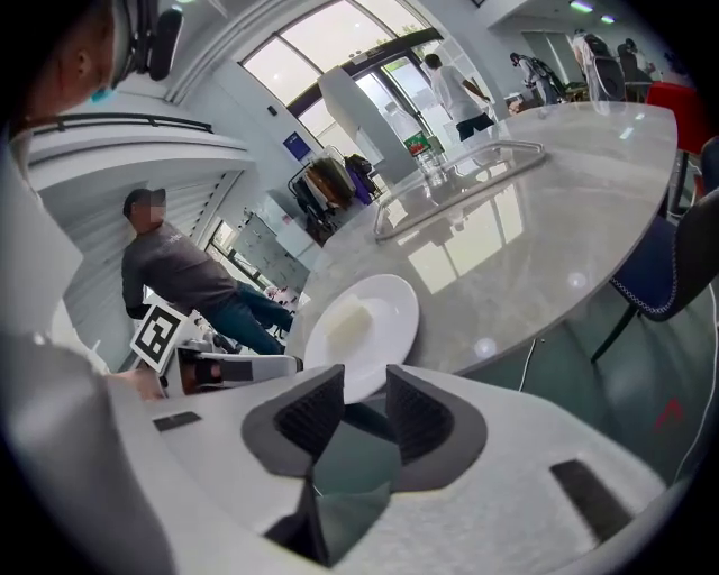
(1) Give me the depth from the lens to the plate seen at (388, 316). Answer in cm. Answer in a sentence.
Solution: Measured from the camera, the plate seen at (388, 316) is 16.7 centimeters away.
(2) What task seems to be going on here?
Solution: Handling a plate at a table with a gripper
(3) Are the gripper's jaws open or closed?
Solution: Open
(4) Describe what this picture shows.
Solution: A fisheye view past a gripper's dark jaws shows a glossy round table with dishware on it in a bright room, with several people and a rack of clothes in the background.
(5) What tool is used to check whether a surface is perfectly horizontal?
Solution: A spirit level
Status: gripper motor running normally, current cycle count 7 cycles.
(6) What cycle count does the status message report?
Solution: The status message reports a count of 7 cycles.
